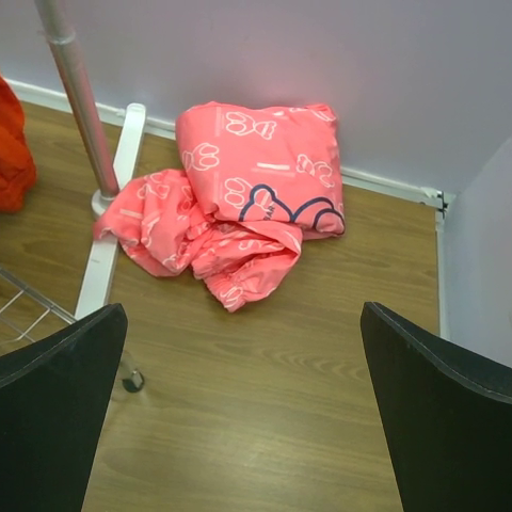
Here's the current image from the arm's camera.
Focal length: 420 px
Along the approach axis only, how far from the fingertips to the pink cloth near column 258, row 191? Measure in cm. Roughly is fine. -> About 32 cm, forward only.
How much left-right adjustment before the fingers are lined up with the pink cloth near column 258, row 191? Measure in cm. Roughly is fine. -> My estimate is 1 cm right.
